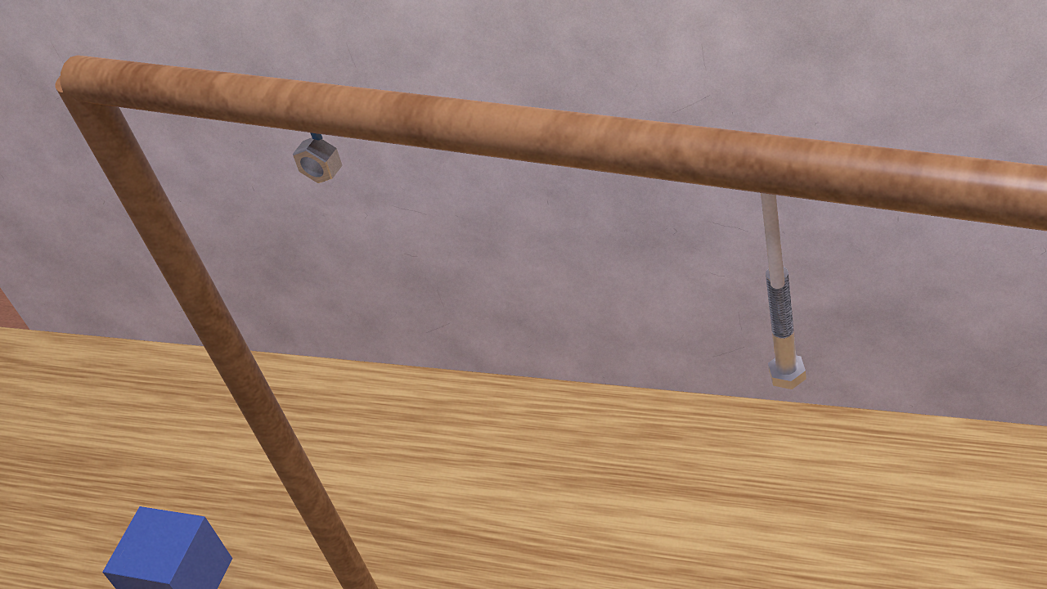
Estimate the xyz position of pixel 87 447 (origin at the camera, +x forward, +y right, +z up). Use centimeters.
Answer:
(80.3, -26.3, -9.3)

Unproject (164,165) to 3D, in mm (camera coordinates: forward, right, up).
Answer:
(1009, -272, 98)

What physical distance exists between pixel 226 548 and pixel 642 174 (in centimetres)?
50.8

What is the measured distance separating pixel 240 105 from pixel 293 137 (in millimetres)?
646

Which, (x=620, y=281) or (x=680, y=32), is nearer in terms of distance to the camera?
(x=680, y=32)

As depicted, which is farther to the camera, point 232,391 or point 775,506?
point 775,506

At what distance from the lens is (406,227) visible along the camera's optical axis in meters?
0.982

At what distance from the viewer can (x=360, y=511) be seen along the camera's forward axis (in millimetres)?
726

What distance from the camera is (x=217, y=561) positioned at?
708 mm

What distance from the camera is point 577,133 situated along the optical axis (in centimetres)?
27.3

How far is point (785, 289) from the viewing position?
0.288 meters

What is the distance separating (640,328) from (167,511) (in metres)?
0.410

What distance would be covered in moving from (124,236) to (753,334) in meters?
0.517

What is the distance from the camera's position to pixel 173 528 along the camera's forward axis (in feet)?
2.272

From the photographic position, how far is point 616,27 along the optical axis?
0.791 metres

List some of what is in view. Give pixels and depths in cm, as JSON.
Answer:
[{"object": "cube", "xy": [168, 553], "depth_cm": 68.2}]

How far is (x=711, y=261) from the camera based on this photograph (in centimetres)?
91.6

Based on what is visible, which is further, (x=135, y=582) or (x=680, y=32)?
(x=680, y=32)
